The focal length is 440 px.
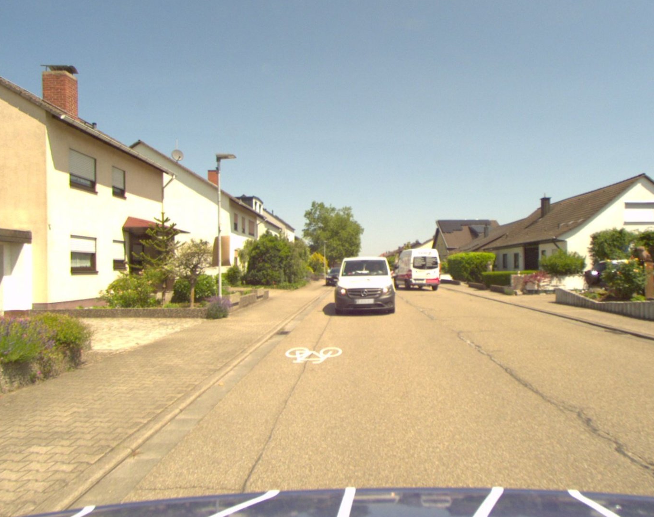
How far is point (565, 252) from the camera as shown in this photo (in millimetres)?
22183

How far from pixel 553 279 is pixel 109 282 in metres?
20.2

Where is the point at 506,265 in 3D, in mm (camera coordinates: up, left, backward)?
(-682, -15880, -37314)

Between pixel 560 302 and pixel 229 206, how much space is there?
22.9 m

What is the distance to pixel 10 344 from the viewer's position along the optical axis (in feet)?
17.8

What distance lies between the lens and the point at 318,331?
11.1 metres

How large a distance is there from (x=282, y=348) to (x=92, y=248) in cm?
997

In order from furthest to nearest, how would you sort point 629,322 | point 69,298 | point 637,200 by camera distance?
1. point 637,200
2. point 69,298
3. point 629,322

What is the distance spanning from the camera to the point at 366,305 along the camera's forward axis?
13814mm

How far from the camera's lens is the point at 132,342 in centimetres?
962

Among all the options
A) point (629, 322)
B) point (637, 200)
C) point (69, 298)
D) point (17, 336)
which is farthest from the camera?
point (637, 200)

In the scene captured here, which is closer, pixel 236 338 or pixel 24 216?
pixel 236 338

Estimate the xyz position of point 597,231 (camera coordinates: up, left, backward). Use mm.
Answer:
(1600, -16473, -25460)

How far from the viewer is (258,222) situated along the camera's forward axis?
4375 cm

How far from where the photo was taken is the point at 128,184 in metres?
18.0

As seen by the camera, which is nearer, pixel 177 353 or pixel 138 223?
pixel 177 353

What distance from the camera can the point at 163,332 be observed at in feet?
36.1

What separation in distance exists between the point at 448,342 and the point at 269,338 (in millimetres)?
3995

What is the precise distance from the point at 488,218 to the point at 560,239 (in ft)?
174

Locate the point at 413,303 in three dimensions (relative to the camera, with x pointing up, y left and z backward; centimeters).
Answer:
(-194, -375, -1833)

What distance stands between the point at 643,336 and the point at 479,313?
5.40 metres

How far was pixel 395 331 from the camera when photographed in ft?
35.1
